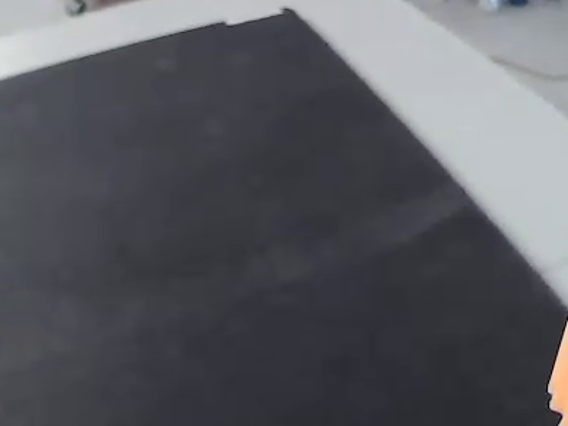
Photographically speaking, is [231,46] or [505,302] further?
[231,46]

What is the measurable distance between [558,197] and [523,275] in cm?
9.4

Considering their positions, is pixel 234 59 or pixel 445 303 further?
pixel 234 59

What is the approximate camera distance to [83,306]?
46.3 centimetres

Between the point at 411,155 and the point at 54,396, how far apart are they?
303 mm

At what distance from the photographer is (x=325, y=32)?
2.744ft

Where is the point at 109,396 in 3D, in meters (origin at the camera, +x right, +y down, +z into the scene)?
(-0.089, 0.094, 0.392)

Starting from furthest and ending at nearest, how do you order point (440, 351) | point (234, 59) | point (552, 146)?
point (234, 59), point (552, 146), point (440, 351)

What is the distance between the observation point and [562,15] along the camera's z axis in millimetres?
2891

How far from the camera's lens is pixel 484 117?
1.987ft

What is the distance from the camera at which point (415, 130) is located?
60.4cm

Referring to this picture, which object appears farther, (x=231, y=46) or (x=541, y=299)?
(x=231, y=46)

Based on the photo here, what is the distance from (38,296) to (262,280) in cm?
14.3

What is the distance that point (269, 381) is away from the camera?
386 millimetres

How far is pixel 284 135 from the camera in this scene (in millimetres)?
624

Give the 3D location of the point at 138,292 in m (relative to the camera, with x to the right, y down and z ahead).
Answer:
(-0.087, 0.047, 0.468)

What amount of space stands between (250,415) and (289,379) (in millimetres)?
29

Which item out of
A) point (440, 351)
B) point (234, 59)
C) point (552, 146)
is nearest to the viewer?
point (440, 351)

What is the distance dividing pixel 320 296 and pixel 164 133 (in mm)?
278

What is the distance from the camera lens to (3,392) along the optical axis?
403 millimetres

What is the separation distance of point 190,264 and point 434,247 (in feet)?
0.49

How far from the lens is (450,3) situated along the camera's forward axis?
3.16m

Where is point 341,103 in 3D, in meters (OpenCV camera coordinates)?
(0.048, -0.091, 0.660)
